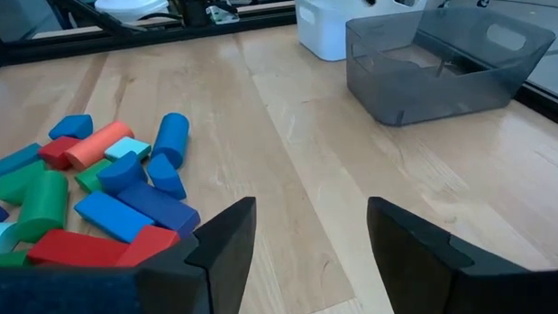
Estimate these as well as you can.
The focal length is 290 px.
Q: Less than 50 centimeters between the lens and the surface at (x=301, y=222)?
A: yes
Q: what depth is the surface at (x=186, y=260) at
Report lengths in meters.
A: That's 0.061 meters.
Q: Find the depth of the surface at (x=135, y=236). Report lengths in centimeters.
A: It's 22.1 centimeters away.
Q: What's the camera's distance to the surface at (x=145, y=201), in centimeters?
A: Looks like 25.4 centimeters.
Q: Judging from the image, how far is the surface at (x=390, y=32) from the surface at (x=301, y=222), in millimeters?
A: The distance is about 310 millimeters.
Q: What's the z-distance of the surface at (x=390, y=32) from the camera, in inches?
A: About 15.9 inches.
